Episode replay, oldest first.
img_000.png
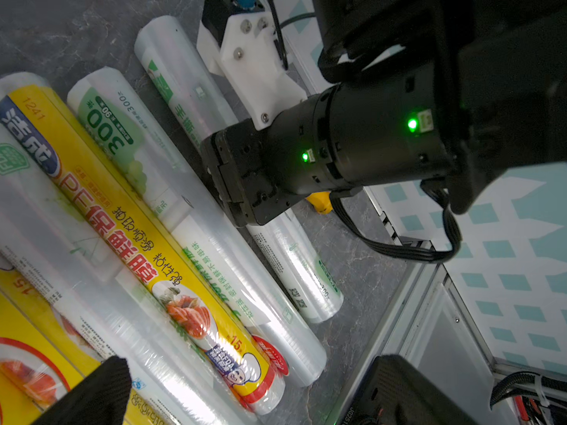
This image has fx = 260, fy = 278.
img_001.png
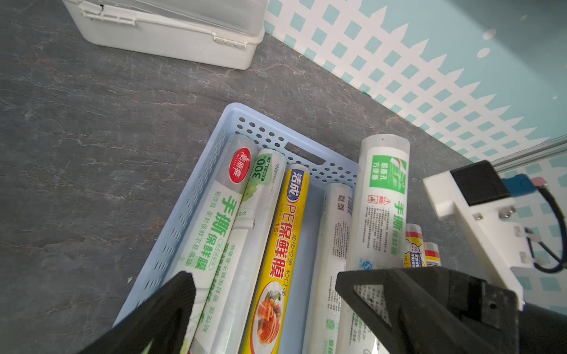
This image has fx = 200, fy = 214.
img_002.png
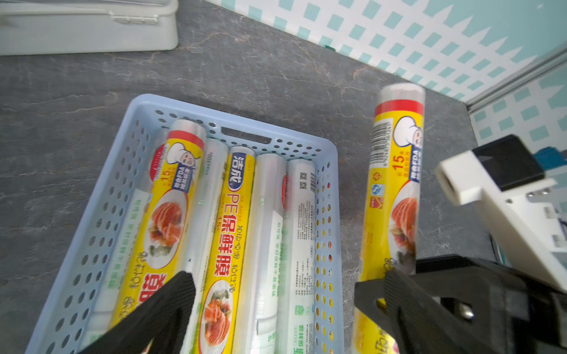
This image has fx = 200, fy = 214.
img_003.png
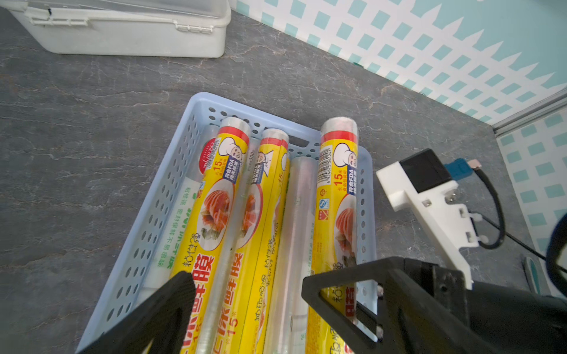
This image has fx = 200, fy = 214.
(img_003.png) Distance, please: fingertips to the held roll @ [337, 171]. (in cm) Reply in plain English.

Around 12.5 cm to the held roll @ [337, 171].

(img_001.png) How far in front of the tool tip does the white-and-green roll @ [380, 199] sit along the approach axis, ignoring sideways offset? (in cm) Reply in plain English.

8.6 cm or so.

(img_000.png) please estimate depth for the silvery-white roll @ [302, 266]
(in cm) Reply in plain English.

25.7 cm.

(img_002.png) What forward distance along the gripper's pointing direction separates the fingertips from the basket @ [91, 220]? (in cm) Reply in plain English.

Something like 7.4 cm.

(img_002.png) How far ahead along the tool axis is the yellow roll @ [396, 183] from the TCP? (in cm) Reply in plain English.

I'd say 7.3 cm.

